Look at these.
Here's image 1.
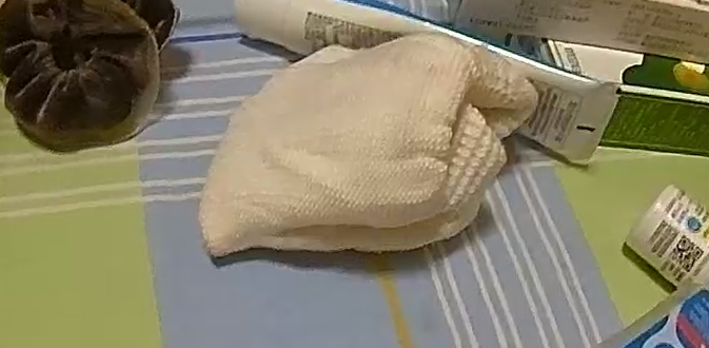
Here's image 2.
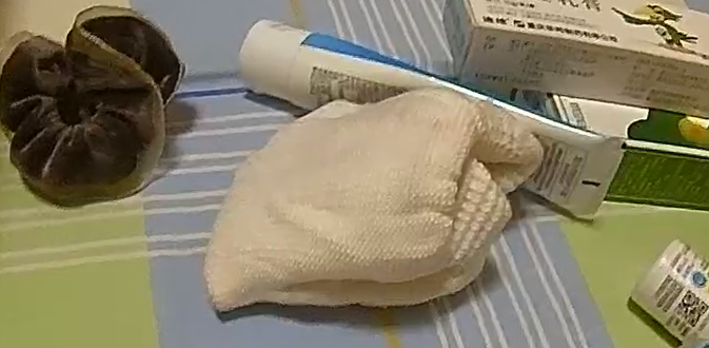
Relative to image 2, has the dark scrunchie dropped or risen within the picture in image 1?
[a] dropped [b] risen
[b]
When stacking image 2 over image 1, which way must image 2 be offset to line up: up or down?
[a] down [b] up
[b]
